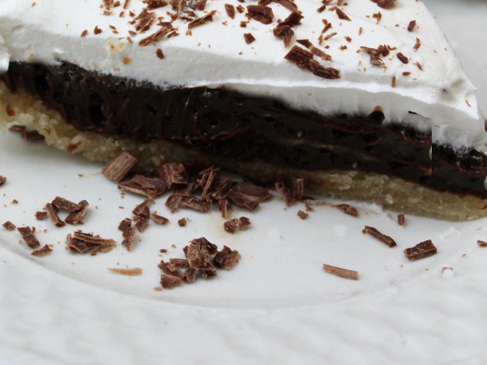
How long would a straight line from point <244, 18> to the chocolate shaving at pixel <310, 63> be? 0.023 m
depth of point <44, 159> 0.368 m
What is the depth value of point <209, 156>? 0.373 m
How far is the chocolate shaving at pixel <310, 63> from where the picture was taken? 0.348 m
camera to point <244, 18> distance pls 0.358 m
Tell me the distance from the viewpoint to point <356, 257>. 0.343 m
